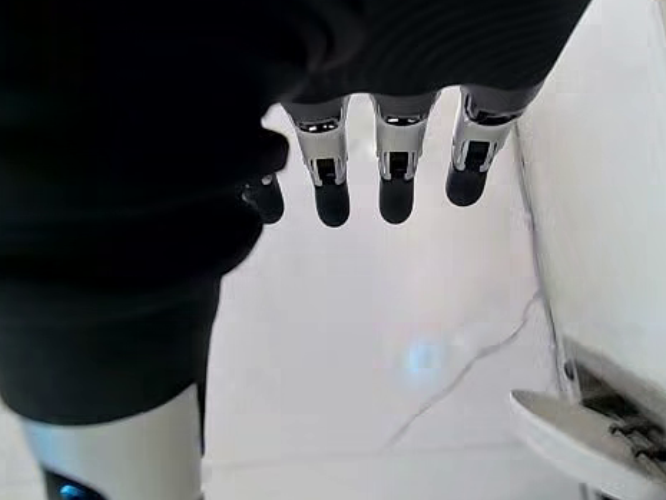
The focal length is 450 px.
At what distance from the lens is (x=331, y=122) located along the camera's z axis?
0.15m

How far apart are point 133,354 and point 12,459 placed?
92.7cm

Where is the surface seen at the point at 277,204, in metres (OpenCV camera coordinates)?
(-0.021, -0.017, 0.175)

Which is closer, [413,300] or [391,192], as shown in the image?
[391,192]

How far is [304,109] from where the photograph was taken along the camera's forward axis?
125 millimetres

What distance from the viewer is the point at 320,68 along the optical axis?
0.08 meters

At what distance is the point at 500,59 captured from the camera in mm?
97

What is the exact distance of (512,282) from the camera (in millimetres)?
681

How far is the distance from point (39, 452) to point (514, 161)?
0.72 meters

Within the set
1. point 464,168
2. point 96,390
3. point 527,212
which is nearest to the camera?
point 96,390

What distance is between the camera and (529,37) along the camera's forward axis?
0.09 metres

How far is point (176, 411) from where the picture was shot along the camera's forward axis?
0.07 meters

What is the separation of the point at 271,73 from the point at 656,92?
26.5 cm

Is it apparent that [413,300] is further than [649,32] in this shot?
Yes

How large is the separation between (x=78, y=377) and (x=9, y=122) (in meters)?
0.03

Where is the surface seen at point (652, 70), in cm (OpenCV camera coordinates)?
(17.1, -9.6, 24.2)

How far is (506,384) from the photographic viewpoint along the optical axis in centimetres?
67.4

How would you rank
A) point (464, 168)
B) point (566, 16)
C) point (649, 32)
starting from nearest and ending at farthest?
point (566, 16) → point (464, 168) → point (649, 32)

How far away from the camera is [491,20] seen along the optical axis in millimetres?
83

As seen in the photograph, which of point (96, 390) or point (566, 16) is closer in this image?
point (96, 390)

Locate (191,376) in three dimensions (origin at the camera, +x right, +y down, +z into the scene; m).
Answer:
(-0.021, 0.019, 0.067)

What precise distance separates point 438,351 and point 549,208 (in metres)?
0.28

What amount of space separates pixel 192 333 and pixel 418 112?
0.374 ft
